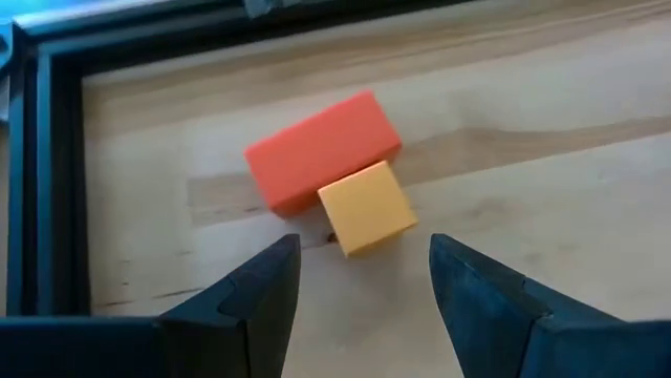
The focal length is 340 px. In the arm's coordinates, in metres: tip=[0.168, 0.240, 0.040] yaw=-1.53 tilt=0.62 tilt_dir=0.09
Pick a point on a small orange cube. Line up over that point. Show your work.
Small orange cube: pixel (366, 208)
Going straight down, the gripper lands at: (363, 261)
Error right in the picture: about 0.001 m
Error up in the picture: about 0.019 m
Picture right, in the arm's axes = (cos(yaw), sin(yaw)) = (cos(-1.53), sin(-1.53)) = (0.041, -0.999)
Picture up, in the arm's axes = (-sin(yaw), cos(yaw)) = (0.999, 0.041)
Move = error right * picture right + error up * picture up = 0.001 * (0.041, -0.999) + 0.019 * (0.999, 0.041) = (0.019, 0.000) m
Goal = tip + move = (0.168, 0.240) + (0.019, 0.000) = (0.187, 0.240) m
Distance to move = sqrt(0.019^2 + 0.000^2) = 0.019 m
Lined up to begin with (within 0.02 m)? 0.019 < 0.02, so yes
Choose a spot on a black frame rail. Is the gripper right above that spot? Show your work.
Black frame rail: pixel (43, 180)
Going straight down, the gripper lands at: (363, 261)
Error right in the picture: about -0.147 m
Error up in the picture: about 0.036 m
Picture right, in the arm's axes = (cos(yaw), sin(yaw)) = (cos(-1.53), sin(-1.53)) = (0.041, -0.999)
Picture up, in the arm's axes = (-sin(yaw), cos(yaw)) = (0.999, 0.041)
Move = error right * picture right + error up * picture up = -0.147 * (0.041, -0.999) + 0.036 * (0.999, 0.041) = (0.030, 0.148) m
Goal = tip + move = (0.168, 0.240) + (0.030, 0.148) = (0.198, 0.388) m
Distance to move = sqrt(0.030^2 + 0.148^2) = 0.151 m
Lined up (within 0.02 m)? 0.151 >= 0.02, so no
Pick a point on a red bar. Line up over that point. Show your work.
Red bar: pixel (322, 150)
Going straight down, the gripper lands at: (363, 261)
Error right in the picture: about -0.017 m
Error up in the picture: about 0.044 m
Picture right, in the arm's axes = (cos(yaw), sin(yaw)) = (cos(-1.53), sin(-1.53)) = (0.041, -0.999)
Picture up, in the arm's axes = (-sin(yaw), cos(yaw)) = (0.999, 0.041)
Move = error right * picture right + error up * picture up = -0.017 * (0.041, -0.999) + 0.044 * (0.999, 0.041) = (0.043, 0.019) m
Goal = tip + move = (0.168, 0.240) + (0.043, 0.019) = (0.211, 0.259) m
Distance to move = sqrt(0.043^2 + 0.019^2) = 0.047 m
Lined up to begin with (within 0.02 m)? 0.047 >= 0.02, so no
